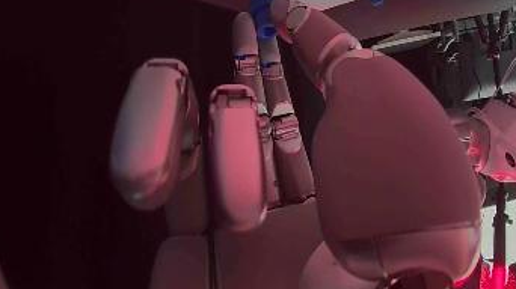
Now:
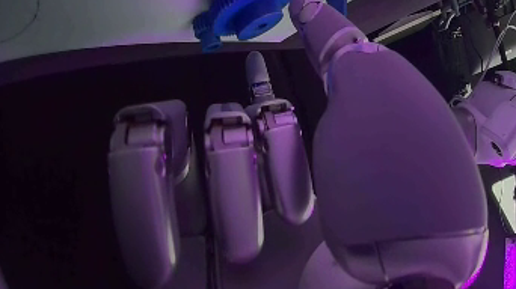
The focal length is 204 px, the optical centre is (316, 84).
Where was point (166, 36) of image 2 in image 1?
out of view
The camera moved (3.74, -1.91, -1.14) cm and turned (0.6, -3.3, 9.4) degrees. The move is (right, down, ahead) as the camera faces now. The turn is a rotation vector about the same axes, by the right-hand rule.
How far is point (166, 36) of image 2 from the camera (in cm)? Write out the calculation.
Same point in image 1: out of view, so can't triangulate
Depth: about 13.5 cm
